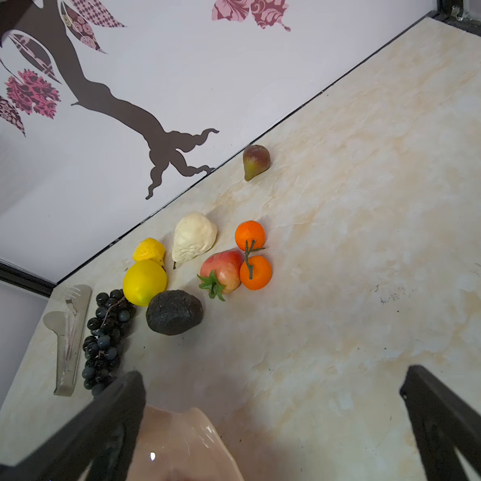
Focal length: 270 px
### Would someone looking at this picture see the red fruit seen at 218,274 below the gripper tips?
No

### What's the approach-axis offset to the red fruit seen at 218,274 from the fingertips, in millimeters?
231 millimeters

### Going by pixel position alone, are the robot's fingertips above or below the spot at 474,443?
Above

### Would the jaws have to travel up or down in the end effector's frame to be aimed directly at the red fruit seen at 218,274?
Down

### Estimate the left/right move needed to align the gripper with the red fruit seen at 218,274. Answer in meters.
Left 0.068 meters

